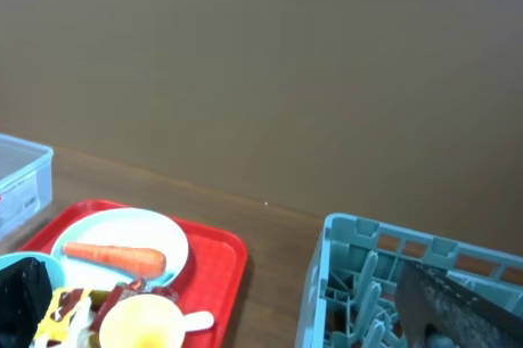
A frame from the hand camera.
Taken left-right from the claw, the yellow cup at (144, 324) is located 3.0 inches to the left.
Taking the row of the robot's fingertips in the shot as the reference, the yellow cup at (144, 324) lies below it.
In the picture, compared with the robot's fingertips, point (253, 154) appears higher.
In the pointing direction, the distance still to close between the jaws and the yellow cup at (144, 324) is 7.2 inches.
